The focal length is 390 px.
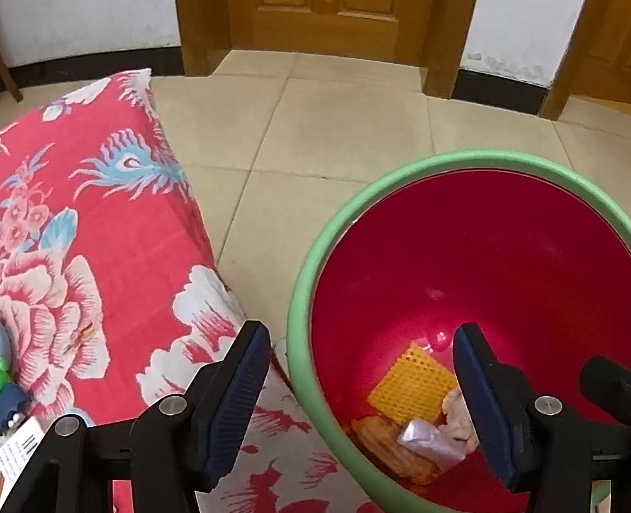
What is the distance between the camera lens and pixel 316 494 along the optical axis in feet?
0.42

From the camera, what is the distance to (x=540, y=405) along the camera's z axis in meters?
0.07

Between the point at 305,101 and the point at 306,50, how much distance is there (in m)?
0.34

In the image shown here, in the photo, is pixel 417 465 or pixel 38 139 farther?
pixel 417 465

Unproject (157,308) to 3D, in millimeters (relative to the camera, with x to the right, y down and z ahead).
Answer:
(-75, 25, 172)

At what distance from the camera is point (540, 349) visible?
337 mm

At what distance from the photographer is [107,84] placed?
0.29 m

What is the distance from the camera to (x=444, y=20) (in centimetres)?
98.7

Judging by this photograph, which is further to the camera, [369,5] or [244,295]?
[369,5]

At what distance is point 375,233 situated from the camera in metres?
0.27

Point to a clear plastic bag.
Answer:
(427, 438)

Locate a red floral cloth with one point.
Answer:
[80, 239]

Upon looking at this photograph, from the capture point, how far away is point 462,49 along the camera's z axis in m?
1.05

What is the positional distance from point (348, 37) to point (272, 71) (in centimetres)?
31.8

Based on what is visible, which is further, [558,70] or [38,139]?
[558,70]

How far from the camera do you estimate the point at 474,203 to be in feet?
0.90

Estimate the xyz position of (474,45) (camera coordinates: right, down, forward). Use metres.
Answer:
(0.500, -0.684, 1.037)

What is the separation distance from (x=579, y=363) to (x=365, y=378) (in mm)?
221

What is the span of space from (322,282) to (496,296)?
0.722 feet

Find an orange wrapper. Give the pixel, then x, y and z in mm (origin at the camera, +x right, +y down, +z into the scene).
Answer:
(387, 445), at (65, 188, 344)
